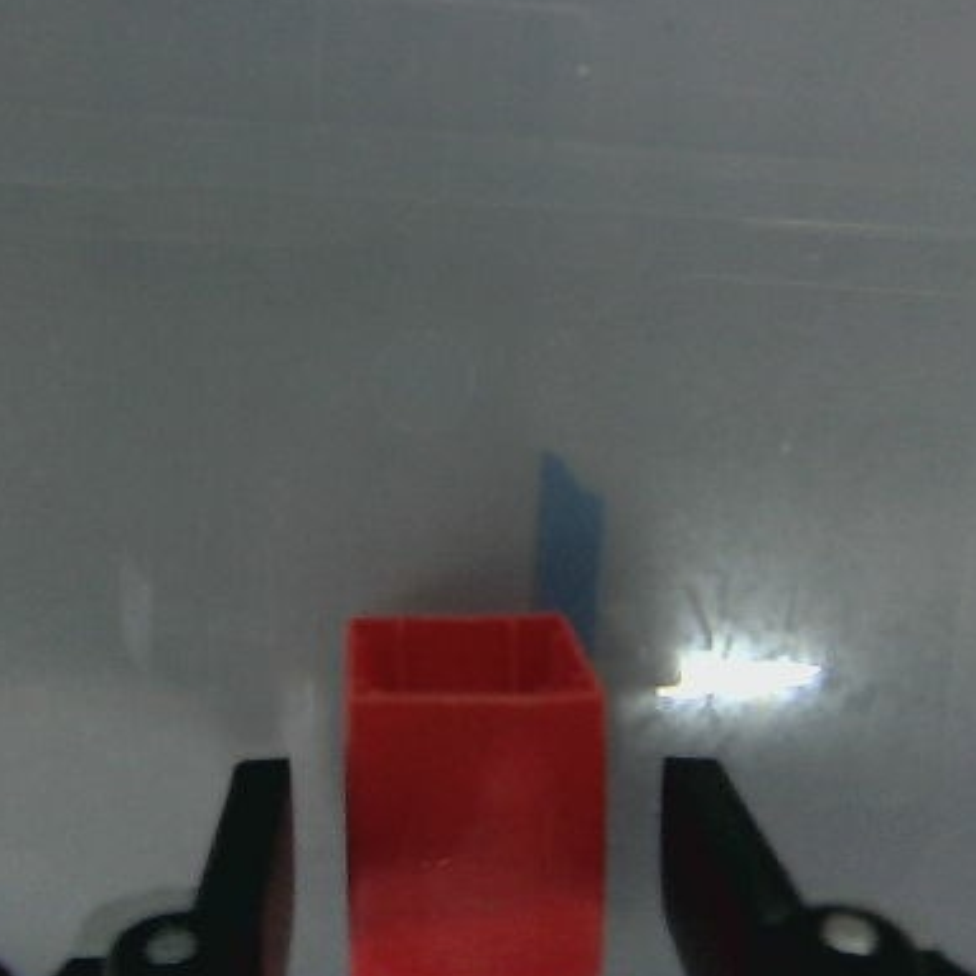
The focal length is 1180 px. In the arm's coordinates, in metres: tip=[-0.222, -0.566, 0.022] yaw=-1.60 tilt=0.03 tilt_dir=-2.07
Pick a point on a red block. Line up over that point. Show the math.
Red block: pixel (474, 710)
Going straight down, the gripper lands at: (488, 813)
Gap right in the image ~ -0.004 m
Gap up in the image ~ 0.021 m
Image right, in the arm's axes = (cos(yaw), sin(yaw)) = (cos(-1.60), sin(-1.60)) = (-0.029, -1.000)
Image up, in the arm's axes = (-sin(yaw), cos(yaw)) = (1.000, -0.029)
Move = gap right * image right + gap up * image up = -0.004 * (-0.029, -1.000) + 0.021 * (1.000, -0.029) = (0.021, 0.003) m
Target = tip + move = (-0.222, -0.566) + (0.021, 0.003) = (-0.201, -0.563) m
Distance to move = sqrt(0.021**2 + 0.003**2) = 0.021 m
Lined up already (within 0.02 m)? 0.021 >= 0.02, so no
